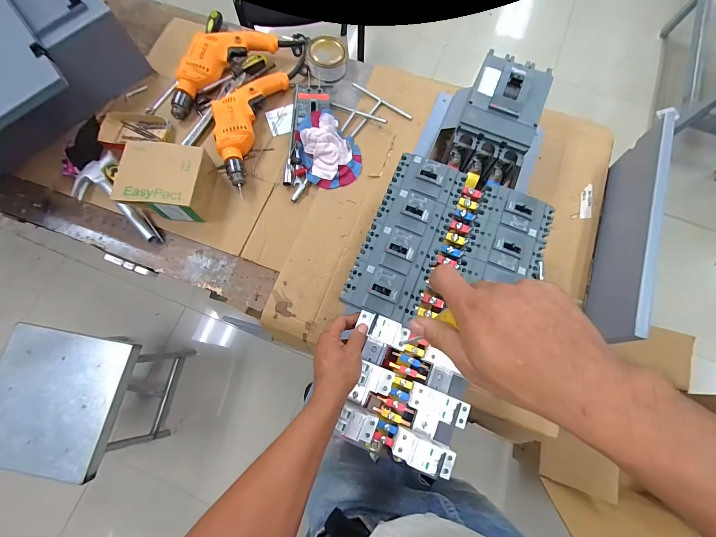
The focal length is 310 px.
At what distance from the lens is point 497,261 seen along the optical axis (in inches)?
20.08

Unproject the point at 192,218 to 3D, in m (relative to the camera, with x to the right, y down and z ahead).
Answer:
(-0.362, -0.110, 0.675)

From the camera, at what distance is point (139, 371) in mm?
1188

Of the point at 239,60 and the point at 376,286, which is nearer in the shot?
the point at 376,286

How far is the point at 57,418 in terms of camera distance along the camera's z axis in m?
0.880

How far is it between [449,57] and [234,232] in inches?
74.52

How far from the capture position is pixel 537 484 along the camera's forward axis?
3.313ft

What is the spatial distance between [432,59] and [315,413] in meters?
2.151

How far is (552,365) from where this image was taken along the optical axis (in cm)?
19.6

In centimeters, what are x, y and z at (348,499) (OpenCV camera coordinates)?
(-1.5, 37.6, 50.0)

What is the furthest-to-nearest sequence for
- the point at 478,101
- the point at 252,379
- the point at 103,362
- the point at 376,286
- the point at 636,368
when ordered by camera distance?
the point at 252,379, the point at 103,362, the point at 478,101, the point at 376,286, the point at 636,368

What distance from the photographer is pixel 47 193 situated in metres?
0.726

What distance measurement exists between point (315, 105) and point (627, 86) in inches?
79.35

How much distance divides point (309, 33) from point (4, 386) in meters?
2.008

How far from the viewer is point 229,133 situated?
0.699 m

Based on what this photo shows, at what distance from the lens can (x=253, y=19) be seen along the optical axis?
1312 millimetres

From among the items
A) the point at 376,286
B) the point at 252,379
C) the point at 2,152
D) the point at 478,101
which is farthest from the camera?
the point at 252,379

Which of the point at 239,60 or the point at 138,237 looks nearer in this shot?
the point at 138,237

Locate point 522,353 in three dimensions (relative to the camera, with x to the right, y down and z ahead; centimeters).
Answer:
(10.9, 5.6, 20.4)

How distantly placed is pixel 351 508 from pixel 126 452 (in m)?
1.341

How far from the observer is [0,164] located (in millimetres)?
675

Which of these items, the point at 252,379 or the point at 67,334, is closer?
the point at 67,334

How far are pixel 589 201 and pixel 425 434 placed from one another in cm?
64.2
